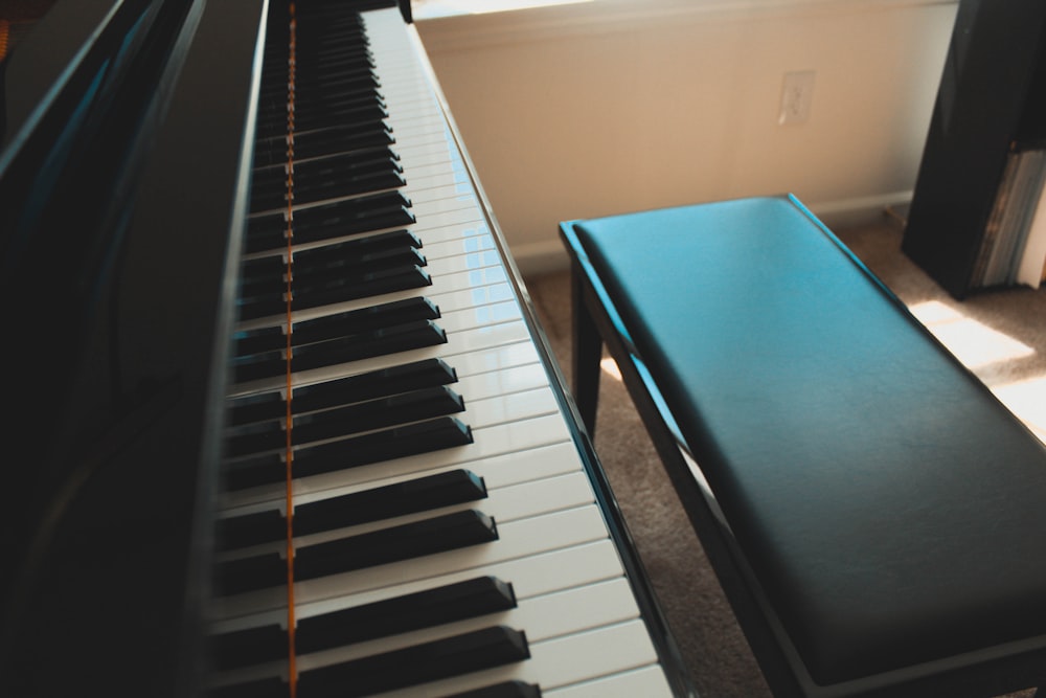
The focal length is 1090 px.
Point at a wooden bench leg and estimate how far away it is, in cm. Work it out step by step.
Position in the image: (585, 356)
Edge pixels: (574, 272), (591, 437)
Size in the image = √((591 - 574)² + (437 - 272)²) = 166 px
Physical size ≈ 25.0 cm
Distance from the camera = focal length × physical size / size in the image = 1090 × 25.0 / 166 = 164.2 cm
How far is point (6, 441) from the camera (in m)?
0.660
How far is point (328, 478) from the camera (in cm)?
88.5
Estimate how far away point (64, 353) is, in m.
0.703
